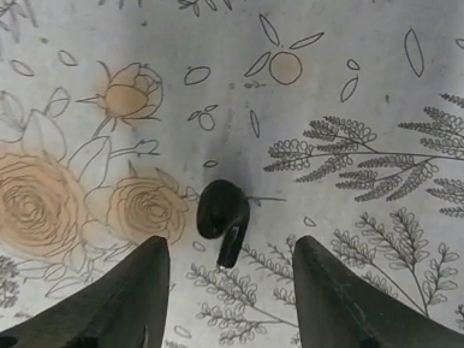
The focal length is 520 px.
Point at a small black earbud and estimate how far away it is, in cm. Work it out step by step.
Pixel: (222, 208)
Edge pixels: (197, 217), (245, 228)
Size in pixels = √((245 - 197)² + (228 - 217)²) = 49 px
True size ≈ 1.6 cm
Depth = focal length · true size / size in pixels = 520 · 1.6 / 49 = 17.0 cm
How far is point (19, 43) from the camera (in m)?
0.156
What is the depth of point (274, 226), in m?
0.167
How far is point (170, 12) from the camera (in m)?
0.146
